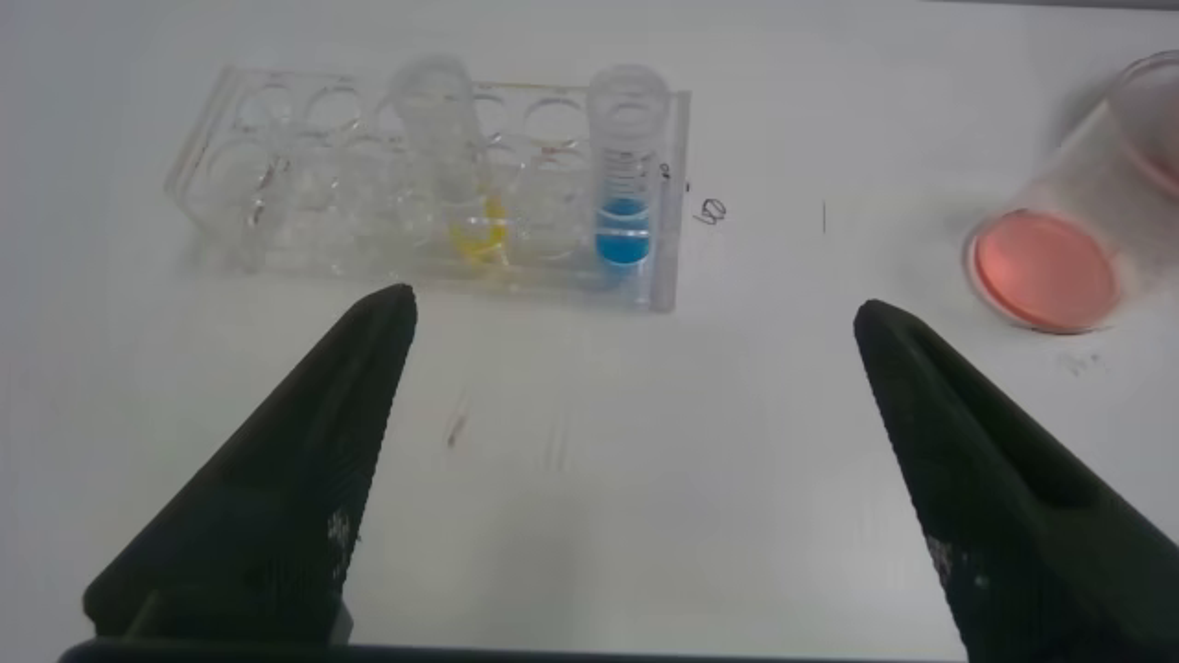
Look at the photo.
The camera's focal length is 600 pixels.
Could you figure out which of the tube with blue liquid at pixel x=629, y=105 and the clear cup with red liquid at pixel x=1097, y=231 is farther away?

the clear cup with red liquid

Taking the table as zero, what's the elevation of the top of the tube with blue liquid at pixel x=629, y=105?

approx. 11.8 cm

